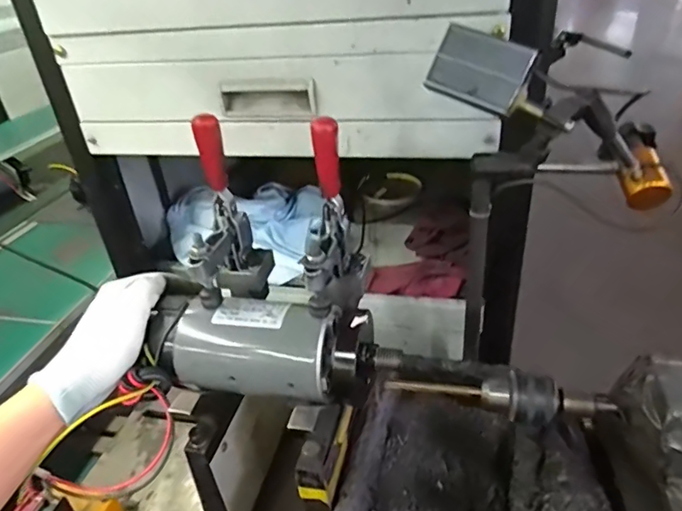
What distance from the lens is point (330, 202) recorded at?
1.355 ft

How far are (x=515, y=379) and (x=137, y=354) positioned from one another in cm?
30.5

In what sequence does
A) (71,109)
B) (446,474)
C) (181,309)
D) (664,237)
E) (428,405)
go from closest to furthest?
(181,309) → (446,474) → (428,405) → (71,109) → (664,237)

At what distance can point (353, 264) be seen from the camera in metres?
0.453

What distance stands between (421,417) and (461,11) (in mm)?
393

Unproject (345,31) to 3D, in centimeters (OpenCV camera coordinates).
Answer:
(0.5, -21.7, 48.7)

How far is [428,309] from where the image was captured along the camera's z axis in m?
0.659

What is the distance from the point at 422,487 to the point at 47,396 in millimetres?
320

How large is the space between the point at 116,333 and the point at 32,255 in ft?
2.807

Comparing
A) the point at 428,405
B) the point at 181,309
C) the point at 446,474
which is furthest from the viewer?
the point at 428,405

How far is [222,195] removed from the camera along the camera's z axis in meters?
0.439

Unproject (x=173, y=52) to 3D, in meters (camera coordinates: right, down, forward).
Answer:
(-0.180, -0.218, 0.542)

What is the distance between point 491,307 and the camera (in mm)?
628

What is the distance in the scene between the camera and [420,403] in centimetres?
54.4

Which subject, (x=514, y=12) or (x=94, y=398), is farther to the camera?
(x=514, y=12)

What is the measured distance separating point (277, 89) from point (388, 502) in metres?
0.417

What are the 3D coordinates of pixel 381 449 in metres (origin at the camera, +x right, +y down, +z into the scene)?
(0.039, 0.188, 0.490)

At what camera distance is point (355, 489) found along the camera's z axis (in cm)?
42.1

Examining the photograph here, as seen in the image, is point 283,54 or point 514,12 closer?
point 514,12

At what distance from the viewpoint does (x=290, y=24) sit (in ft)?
1.631

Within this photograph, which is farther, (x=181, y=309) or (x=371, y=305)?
(x=371, y=305)

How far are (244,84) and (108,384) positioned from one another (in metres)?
0.327

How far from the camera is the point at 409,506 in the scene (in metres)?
0.437
